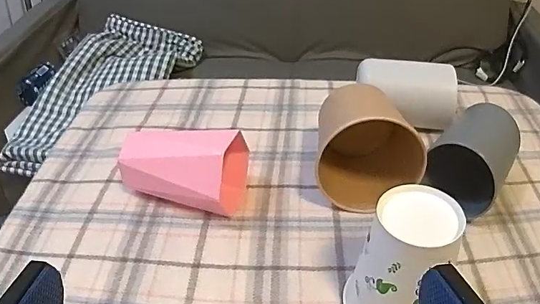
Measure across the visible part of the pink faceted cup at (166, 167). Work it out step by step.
Actual span ≈ 10.7 cm
Edge pixels: (117, 164), (247, 174)
Span in pixels = √((247 − 117)² + (174 − 164)²) = 130 px
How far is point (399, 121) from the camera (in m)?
0.308
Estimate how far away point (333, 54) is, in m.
1.059
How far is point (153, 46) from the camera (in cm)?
107.2
